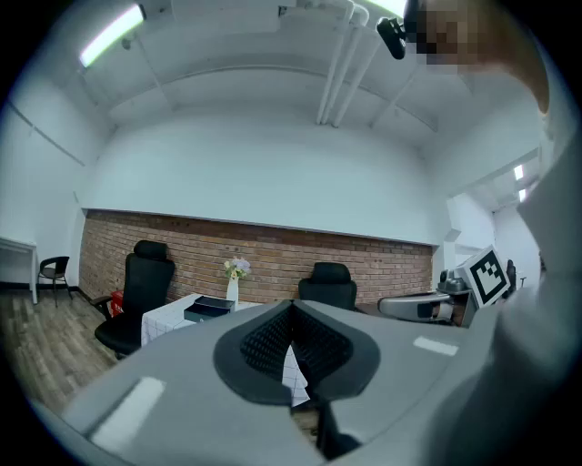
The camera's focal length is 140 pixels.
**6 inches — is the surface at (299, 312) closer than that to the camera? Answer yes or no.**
Yes

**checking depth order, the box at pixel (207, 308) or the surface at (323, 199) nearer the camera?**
box at pixel (207, 308)

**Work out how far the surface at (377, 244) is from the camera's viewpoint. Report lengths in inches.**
52.3

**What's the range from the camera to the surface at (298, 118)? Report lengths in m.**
1.394

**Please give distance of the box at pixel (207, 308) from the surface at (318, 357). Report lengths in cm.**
87.9

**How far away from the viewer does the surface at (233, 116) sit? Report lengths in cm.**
130.0

